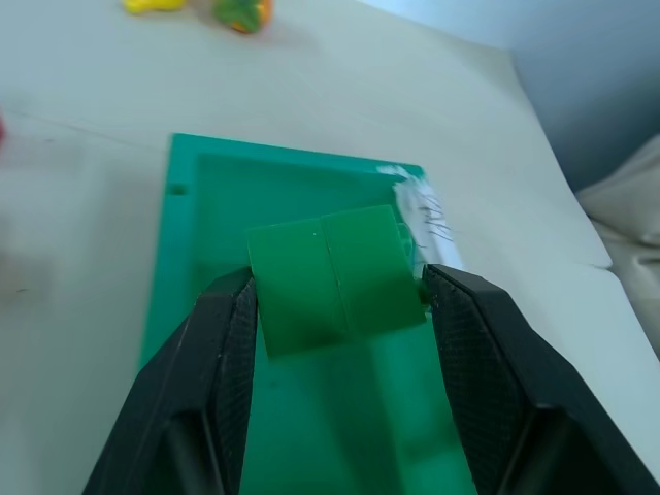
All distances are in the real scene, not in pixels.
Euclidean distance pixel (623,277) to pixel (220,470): 45.0 centimeters
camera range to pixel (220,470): 6.3 centimeters
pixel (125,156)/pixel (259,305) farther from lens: Pixel (125,156)
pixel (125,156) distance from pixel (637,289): 44.9 centimeters
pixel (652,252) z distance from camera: 40.1 centimeters
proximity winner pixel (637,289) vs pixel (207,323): Pixel (207,323)
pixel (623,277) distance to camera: 39.1 centimeters
